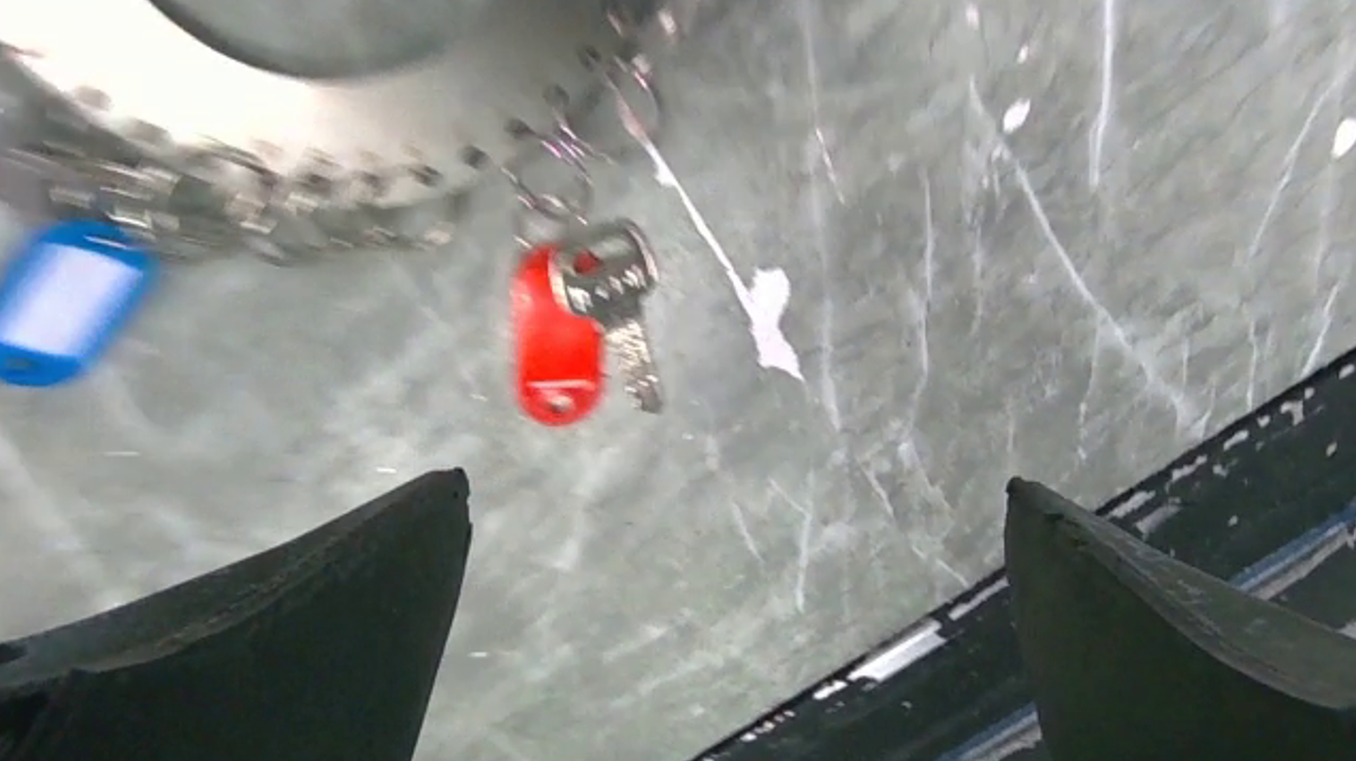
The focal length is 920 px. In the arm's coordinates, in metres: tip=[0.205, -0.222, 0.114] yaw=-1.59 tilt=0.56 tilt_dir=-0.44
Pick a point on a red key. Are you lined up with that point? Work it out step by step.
Red key: at (557, 333)
Spot straight below the gripper: (654, 314)
Offset right in the picture: about -0.025 m
Offset up in the picture: about -0.003 m
Picture right, in the arm's axes = (cos(yaw), sin(yaw)) = (cos(-1.59), sin(-1.59)) = (-0.019, -1.000)
Picture up, in the arm's axes = (-sin(yaw), cos(yaw)) = (1.000, -0.019)
Move = offset right * picture right + offset up * picture up = -0.025 * (-0.019, -1.000) + (-0.003) * (1.000, -0.019) = (-0.003, 0.025) m
Goal = tip + move = (0.205, -0.222) + (-0.003, 0.025) = (0.202, -0.197) m
Distance to move = sqrt((-0.003)^2 + 0.025^2) = 0.025 m
Lined up (within 0.02 m)? 0.025 >= 0.02, so no
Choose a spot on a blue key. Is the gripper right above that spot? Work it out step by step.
Blue key: at (58, 299)
Spot straight below the gripper: (654, 314)
Offset right in the picture: about -0.131 m
Offset up in the picture: about 0.013 m
Picture right, in the arm's axes = (cos(yaw), sin(yaw)) = (cos(-1.59), sin(-1.59)) = (-0.019, -1.000)
Picture up, in the arm's axes = (-sin(yaw), cos(yaw)) = (1.000, -0.019)
Move = offset right * picture right + offset up * picture up = -0.131 * (-0.019, -1.000) + 0.013 * (1.000, -0.019) = (0.015, 0.131) m
Goal = tip + move = (0.205, -0.222) + (0.015, 0.131) = (0.220, -0.091) m
Distance to move = sqrt(0.015^2 + 0.131^2) = 0.132 m
Lined up (within 0.02 m)? 0.132 >= 0.02, so no
